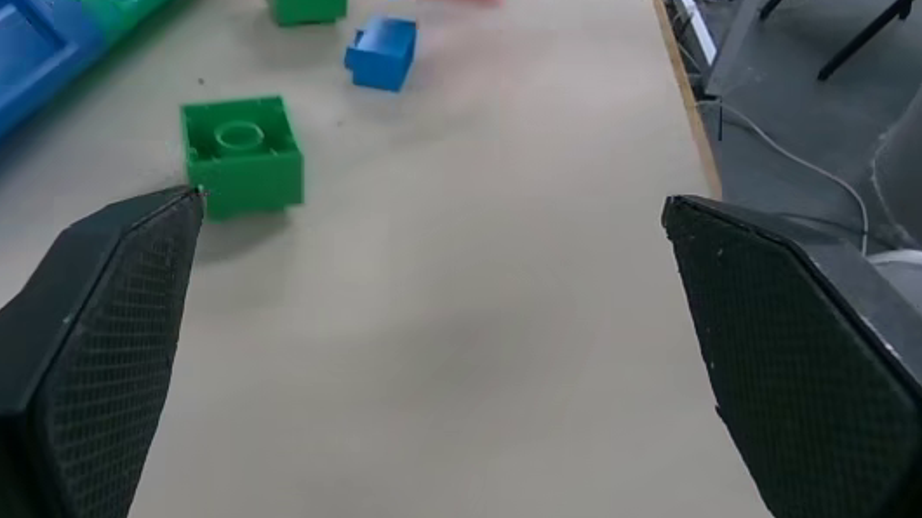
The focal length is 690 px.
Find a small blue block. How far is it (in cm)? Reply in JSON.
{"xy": [381, 51], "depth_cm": 26.2}
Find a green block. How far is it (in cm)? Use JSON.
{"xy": [239, 143], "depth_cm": 20.6}
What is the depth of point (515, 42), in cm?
30.2
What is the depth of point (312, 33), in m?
0.30
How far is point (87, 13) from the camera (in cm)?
21.8
